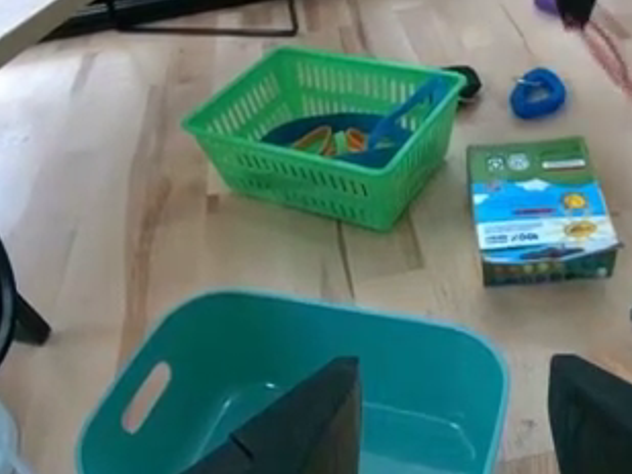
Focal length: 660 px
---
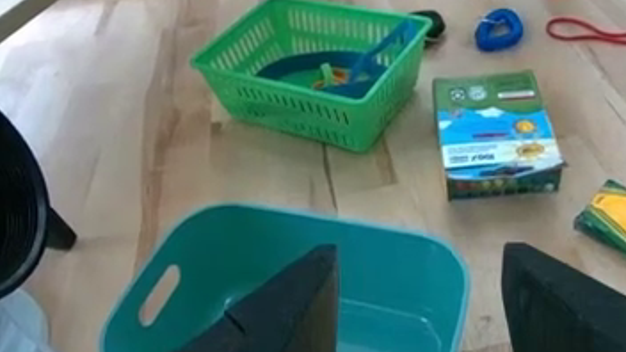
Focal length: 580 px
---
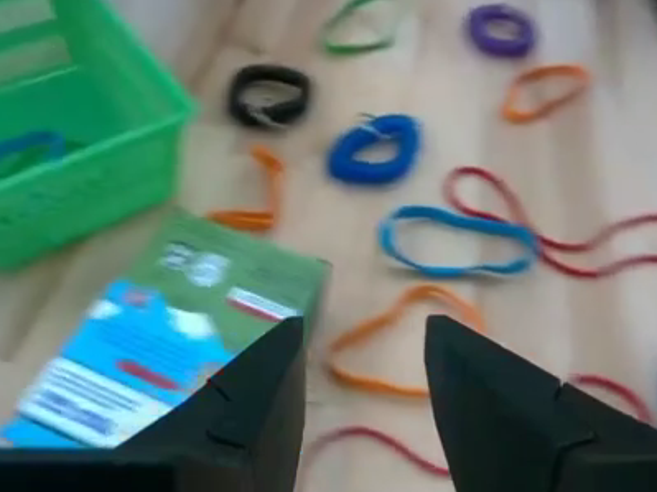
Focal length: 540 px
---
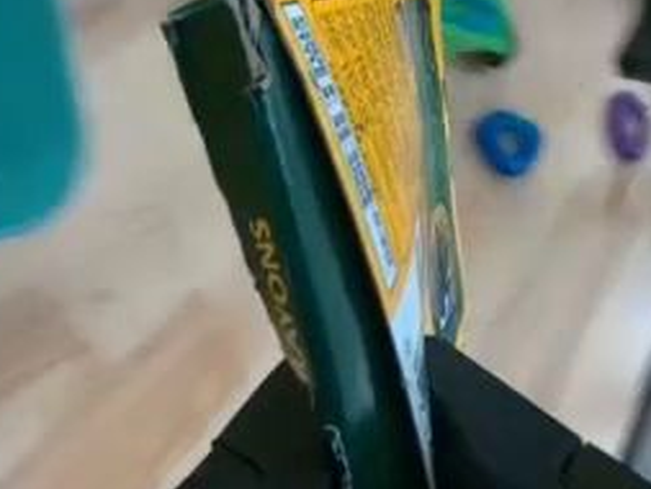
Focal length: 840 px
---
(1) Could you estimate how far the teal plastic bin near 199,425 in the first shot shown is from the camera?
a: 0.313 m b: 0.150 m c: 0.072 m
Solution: a: 0.313 m
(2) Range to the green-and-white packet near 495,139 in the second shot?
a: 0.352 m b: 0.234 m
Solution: a: 0.352 m
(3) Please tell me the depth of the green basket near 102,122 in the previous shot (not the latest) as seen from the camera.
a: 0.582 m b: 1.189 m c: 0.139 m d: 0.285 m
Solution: d: 0.285 m
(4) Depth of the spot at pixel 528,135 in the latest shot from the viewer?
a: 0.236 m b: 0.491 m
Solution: b: 0.491 m
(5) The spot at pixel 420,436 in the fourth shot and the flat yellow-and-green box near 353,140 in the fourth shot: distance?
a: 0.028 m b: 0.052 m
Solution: a: 0.028 m
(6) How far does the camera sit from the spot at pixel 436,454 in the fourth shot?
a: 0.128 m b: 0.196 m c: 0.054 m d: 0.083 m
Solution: d: 0.083 m
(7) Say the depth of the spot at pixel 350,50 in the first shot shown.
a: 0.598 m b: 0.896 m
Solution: a: 0.598 m
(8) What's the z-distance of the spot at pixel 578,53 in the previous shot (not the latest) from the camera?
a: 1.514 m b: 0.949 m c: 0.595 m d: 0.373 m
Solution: d: 0.373 m
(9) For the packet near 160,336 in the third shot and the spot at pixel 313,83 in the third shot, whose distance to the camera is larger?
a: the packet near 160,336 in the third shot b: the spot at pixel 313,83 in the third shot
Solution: b: the spot at pixel 313,83 in the third shot
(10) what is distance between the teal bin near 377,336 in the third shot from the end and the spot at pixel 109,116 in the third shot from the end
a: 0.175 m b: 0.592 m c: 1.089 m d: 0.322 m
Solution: d: 0.322 m
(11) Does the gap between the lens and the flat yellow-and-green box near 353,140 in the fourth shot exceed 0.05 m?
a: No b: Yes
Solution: b: Yes
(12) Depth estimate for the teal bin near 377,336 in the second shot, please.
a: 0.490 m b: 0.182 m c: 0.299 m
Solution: c: 0.299 m
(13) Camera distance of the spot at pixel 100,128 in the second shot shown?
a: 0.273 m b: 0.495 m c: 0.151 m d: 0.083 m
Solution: b: 0.495 m
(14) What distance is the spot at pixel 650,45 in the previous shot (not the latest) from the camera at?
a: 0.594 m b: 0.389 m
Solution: b: 0.389 m
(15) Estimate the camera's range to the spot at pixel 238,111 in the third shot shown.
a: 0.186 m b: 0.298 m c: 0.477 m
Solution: b: 0.298 m
